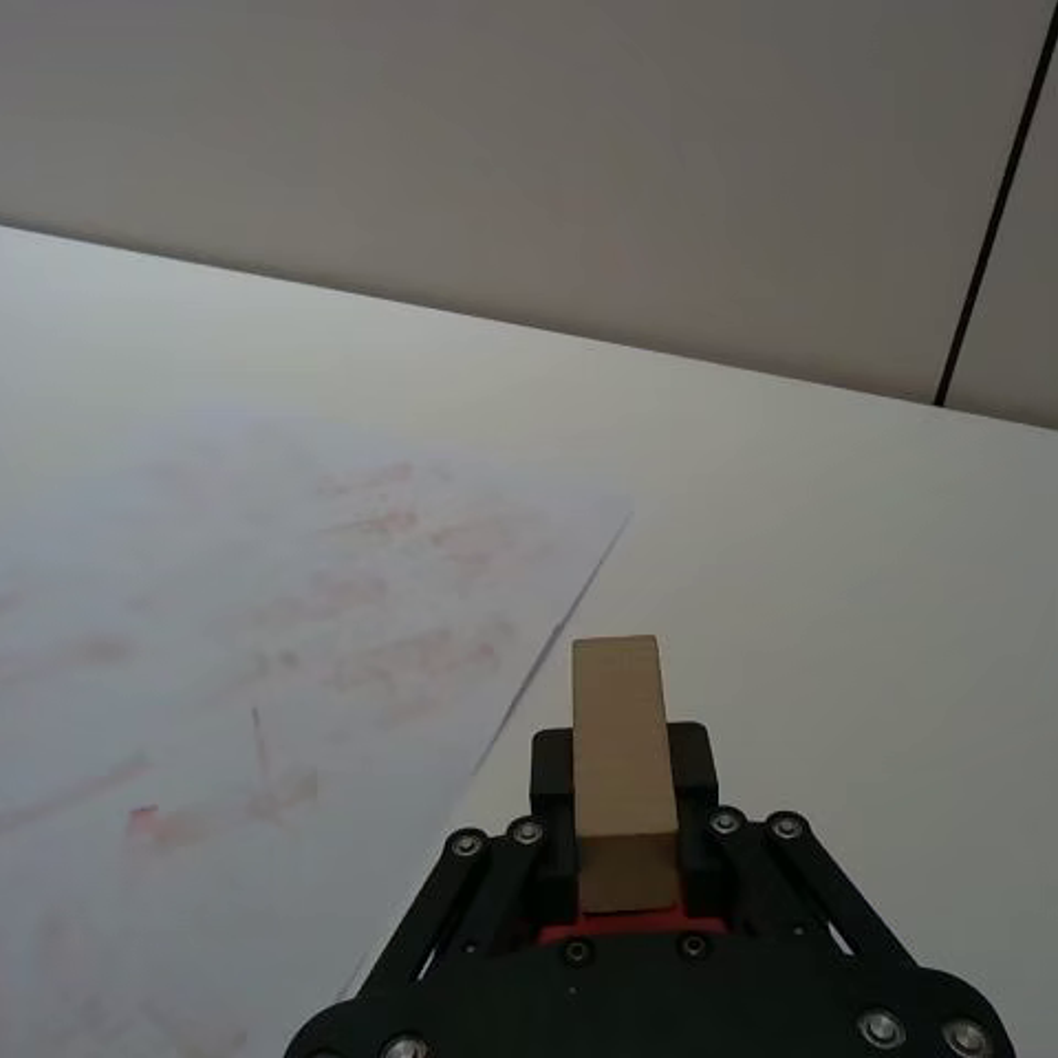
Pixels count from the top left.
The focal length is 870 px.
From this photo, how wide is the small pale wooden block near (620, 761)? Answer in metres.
~0.018m
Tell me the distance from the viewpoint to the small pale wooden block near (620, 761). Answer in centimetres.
~15.9cm
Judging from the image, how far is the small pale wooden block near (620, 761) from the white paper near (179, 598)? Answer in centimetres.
~20.1cm
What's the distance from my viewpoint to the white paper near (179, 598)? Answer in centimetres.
~29.5cm
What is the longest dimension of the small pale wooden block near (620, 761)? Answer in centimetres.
~5.3cm
